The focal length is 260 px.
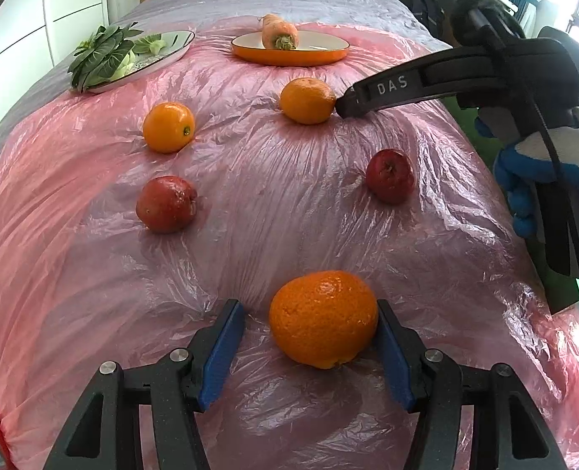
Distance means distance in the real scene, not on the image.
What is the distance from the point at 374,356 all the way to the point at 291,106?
0.569 feet

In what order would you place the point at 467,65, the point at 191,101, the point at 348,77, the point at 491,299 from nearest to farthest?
the point at 467,65 → the point at 491,299 → the point at 191,101 → the point at 348,77

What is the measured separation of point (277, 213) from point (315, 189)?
28 millimetres

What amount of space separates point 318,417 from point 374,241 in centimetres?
8.8

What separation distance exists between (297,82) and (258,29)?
0.950ft

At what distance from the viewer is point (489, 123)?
0.096 meters

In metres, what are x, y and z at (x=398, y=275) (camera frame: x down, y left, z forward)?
(0.020, -0.053, 0.116)

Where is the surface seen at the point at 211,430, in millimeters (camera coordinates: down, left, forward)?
(76, 32, 75)

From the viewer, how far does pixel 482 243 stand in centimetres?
12.8

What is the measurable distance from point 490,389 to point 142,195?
0.542ft

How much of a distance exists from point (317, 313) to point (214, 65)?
0.976 feet

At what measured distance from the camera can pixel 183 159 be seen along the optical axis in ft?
0.519

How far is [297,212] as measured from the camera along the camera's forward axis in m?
0.137

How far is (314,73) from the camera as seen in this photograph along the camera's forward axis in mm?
239

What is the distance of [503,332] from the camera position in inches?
3.77

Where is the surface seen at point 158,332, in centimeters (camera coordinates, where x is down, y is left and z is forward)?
(4.1, 5.7, 9.5)

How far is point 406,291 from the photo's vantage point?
11.1 cm

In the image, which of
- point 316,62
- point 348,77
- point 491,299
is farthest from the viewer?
point 316,62

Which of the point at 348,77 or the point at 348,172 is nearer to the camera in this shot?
the point at 348,172

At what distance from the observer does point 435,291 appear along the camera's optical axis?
110 millimetres

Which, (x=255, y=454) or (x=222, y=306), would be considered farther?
(x=222, y=306)

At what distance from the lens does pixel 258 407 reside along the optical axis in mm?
82

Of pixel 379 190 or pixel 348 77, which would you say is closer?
pixel 379 190
